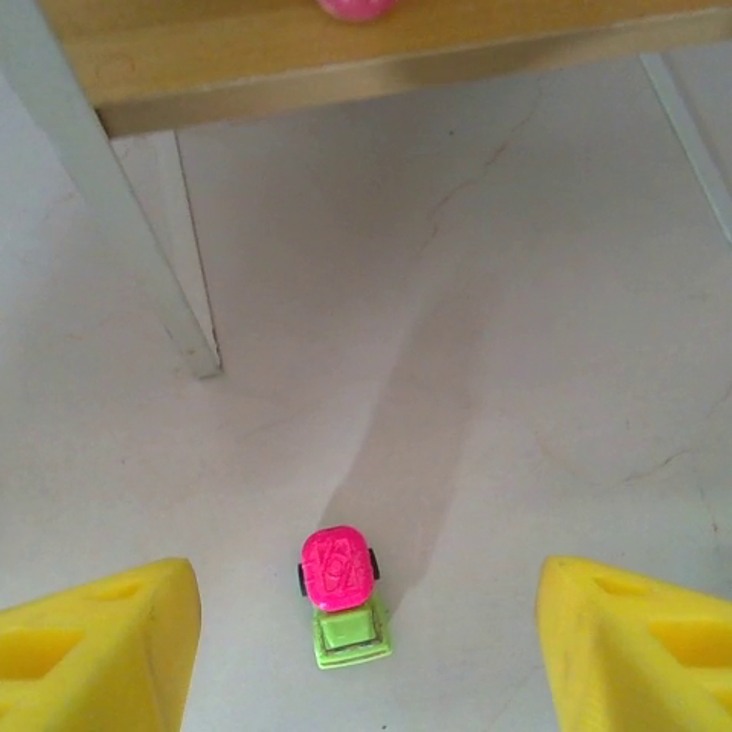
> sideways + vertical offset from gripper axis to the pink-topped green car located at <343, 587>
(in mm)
left by 7 millimetres, then down by 94 millimetres
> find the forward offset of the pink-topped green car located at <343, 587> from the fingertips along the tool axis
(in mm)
approximately 91 millimetres
